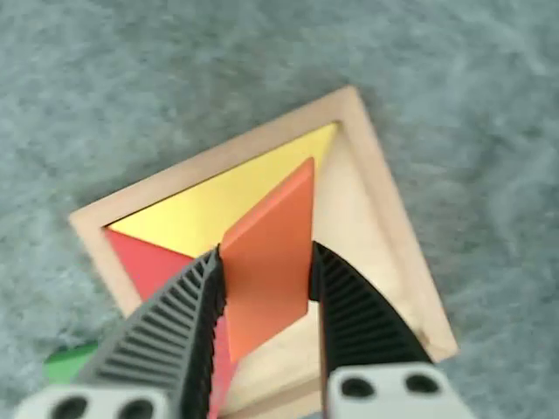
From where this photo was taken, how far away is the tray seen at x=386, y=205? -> Approximately 0.163 m.
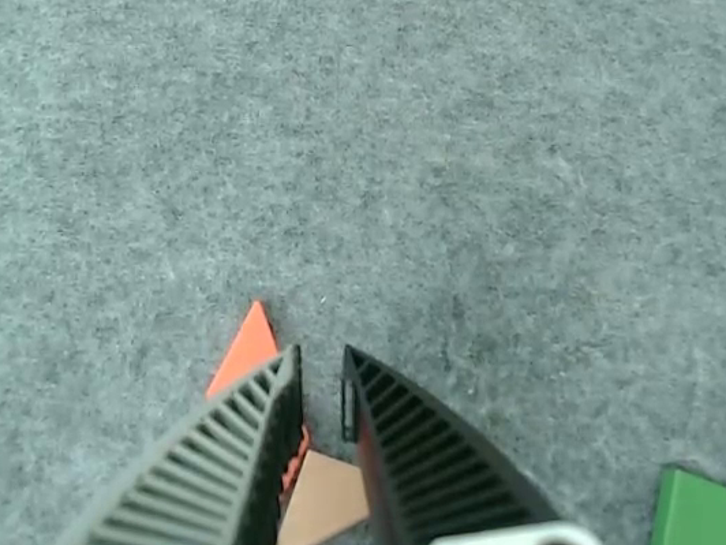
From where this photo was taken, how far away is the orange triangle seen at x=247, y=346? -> Approximately 0.190 m.
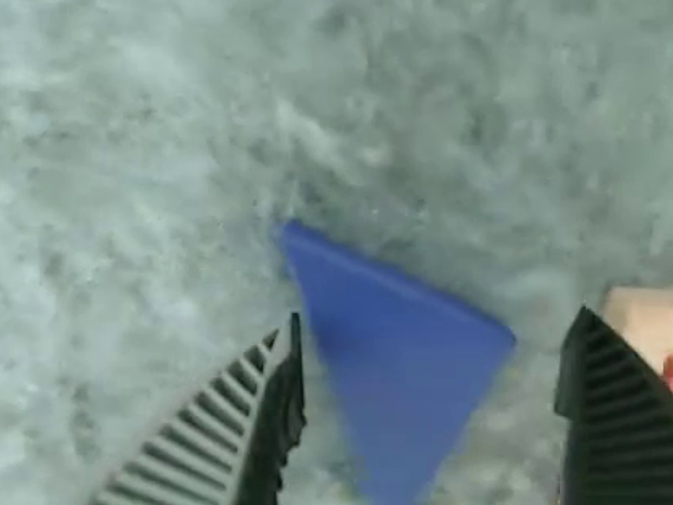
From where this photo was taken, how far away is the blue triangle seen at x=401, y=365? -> Approximately 0.130 m.
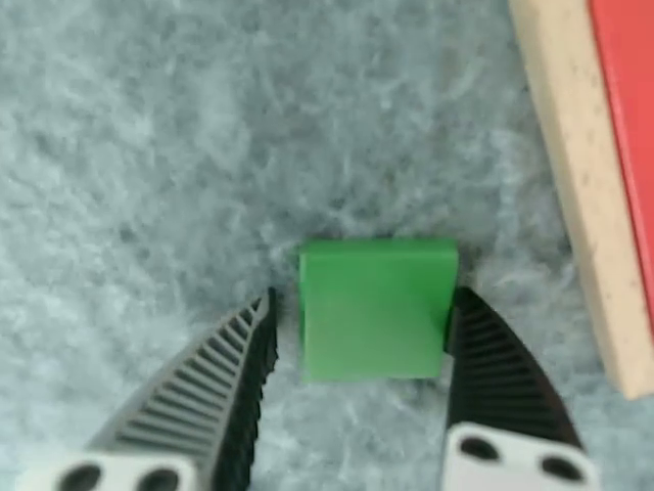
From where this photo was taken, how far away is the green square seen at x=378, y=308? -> Approximately 0.106 m.
